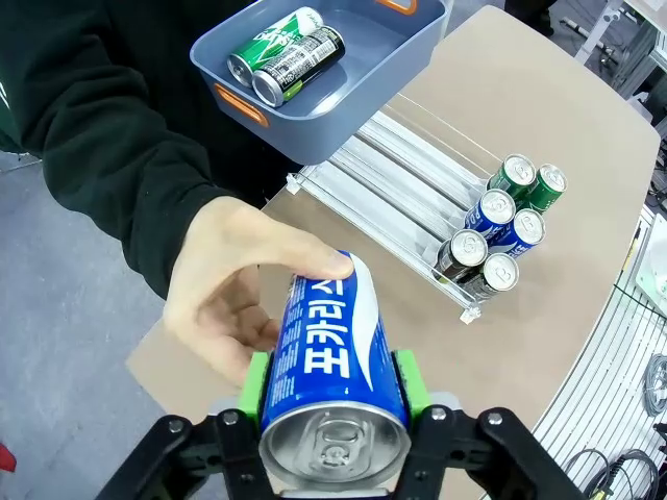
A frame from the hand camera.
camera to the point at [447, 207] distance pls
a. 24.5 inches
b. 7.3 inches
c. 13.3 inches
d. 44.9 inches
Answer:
a
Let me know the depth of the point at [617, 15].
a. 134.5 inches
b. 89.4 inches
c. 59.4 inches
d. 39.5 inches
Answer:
d
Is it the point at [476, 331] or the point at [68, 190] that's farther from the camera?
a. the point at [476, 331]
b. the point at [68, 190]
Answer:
a
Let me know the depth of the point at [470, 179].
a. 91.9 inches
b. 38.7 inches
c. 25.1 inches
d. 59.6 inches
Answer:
c
